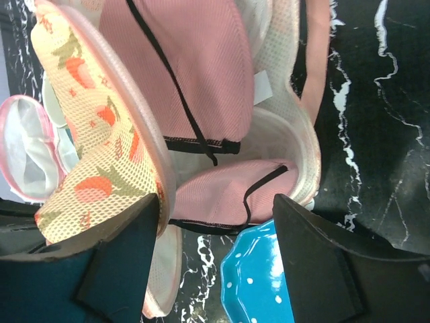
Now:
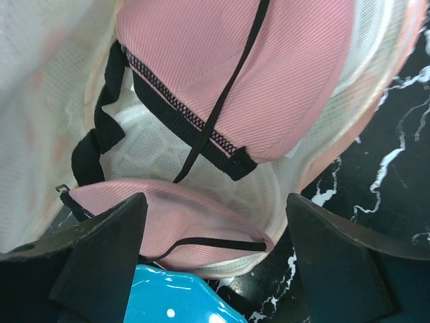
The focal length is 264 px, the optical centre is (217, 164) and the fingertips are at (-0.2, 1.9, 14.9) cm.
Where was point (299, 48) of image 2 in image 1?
[206, 46]
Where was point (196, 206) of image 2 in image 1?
[236, 171]
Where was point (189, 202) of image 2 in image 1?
[230, 172]
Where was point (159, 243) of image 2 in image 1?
[241, 209]
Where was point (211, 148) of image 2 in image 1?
[212, 148]
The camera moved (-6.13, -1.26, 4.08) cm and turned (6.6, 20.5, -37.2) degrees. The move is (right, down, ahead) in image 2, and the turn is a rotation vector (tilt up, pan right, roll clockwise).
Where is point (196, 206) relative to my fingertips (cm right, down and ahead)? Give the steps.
Match in image 1: (236, 171)
Lens distortion: small
Corrected for the turn = (236, 171) rotated by (-6.6, -20.5, 37.2) degrees = (127, 180)
Disparity in x = 127 - 196 = -69 px
Pixels from centre = 127 - 217 = -90 px
Depth = (focal length * move right - pixels from centre * move ahead) / disparity = (264 * (-6.13) - (-90) * 4.08) / (-69) = (-1618.32 - (-367.2)) / (-69) = -1251.12 / (-69) = 18.1 cm
Right of the camera = (x - centre x) * depth / focal length = (196 - 217) * 18.1 / 264 = -1.4 cm
Down from the camera = (y - centre y) * depth / focal length = (206 - 164) * 18.1 / 264 = 2.9 cm
From the fingertips = (right, down, depth) - fingertips = (-1.4, 2.9, 18.1) - (-0.2, 1.9, 14.9) = (-1.2, 1.0, 3.2) cm
Would the fingertips close on that exact spot? no
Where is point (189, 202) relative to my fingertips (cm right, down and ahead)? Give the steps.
Match in image 1: (230, 172)
Lens distortion: small
Corrected for the turn = (230, 172) rotated by (-6.6, -20.5, 37.2) degrees = (121, 177)
Disparity in x = 121 - 189 = -68 px
Pixels from centre = 121 - 217 = -96 px
Depth = (focal length * move right - pixels from centre * move ahead) / disparity = (264 * (-6.13) - (-96) * 4.08) / (-68) = (-1618.32 - (-391.68)) / (-68) = -1226.64 / (-68) = 18.0 cm
Right of the camera = (x - centre x) * depth / focal length = (189 - 217) * 18.0 / 264 = -1.9 cm
Down from the camera = (y - centre y) * depth / focal length = (202 - 164) * 18.0 / 264 = 2.6 cm
From the fingertips = (right, down, depth) - fingertips = (-1.9, 2.6, 18.0) - (-0.2, 1.9, 14.9) = (-1.7, 0.7, 3.1) cm
Would the fingertips close on that exact spot? no
